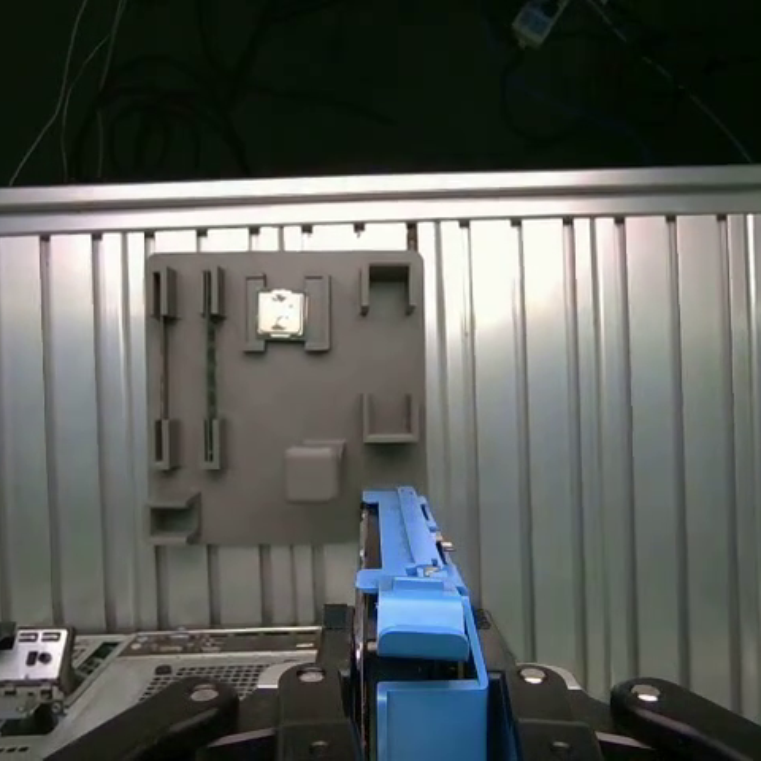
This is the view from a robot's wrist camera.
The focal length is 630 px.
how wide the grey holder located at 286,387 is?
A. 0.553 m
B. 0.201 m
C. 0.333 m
B. 0.201 m
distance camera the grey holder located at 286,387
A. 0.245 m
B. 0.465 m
B. 0.465 m
